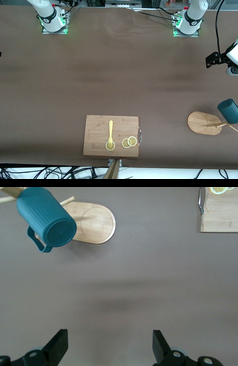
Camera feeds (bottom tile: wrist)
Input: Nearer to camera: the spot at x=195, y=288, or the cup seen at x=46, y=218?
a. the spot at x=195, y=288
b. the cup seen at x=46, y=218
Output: b
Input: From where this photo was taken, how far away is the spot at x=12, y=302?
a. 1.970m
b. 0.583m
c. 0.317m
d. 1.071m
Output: b
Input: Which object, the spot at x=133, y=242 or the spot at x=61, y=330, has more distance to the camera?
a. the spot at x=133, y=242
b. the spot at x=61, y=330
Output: a
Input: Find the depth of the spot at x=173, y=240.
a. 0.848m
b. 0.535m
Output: b
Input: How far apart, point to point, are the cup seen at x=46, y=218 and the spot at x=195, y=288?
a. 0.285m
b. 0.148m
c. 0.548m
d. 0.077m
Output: c
